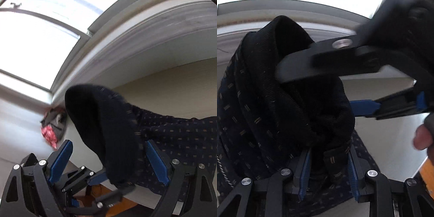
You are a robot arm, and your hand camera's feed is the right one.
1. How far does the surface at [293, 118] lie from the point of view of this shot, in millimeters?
The camera is 97 millimeters from the surface at [293, 118].
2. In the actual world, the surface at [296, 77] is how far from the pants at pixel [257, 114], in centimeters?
Straight line: 5.7 centimeters.
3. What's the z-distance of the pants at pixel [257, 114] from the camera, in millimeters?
That's 107 millimeters.
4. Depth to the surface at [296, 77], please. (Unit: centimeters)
7.6 centimeters, roughly.
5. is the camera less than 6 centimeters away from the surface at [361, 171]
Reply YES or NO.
NO
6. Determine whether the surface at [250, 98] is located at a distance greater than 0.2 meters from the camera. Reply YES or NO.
NO
